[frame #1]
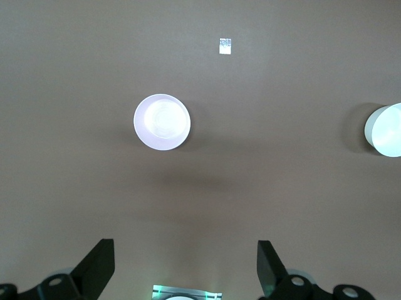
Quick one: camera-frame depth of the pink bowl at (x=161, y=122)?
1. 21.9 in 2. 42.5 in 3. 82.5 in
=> 1
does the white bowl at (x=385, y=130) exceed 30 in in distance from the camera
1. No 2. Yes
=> 1
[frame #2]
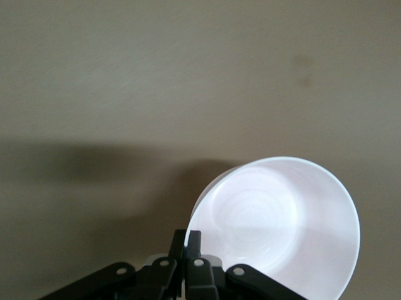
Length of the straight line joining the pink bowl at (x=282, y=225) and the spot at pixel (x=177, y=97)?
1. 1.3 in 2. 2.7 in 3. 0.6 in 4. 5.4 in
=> 4
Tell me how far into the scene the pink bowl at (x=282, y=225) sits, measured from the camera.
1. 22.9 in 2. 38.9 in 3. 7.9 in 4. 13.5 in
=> 3
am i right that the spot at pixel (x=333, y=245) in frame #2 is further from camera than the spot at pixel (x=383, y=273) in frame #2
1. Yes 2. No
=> 2
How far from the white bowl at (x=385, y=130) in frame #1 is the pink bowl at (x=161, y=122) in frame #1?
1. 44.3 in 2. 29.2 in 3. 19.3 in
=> 3
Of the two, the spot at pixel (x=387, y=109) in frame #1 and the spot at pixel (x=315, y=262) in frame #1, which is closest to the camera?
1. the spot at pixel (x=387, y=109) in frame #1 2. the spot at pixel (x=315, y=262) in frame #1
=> 1
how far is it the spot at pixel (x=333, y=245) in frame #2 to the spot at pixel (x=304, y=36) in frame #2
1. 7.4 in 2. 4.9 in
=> 1
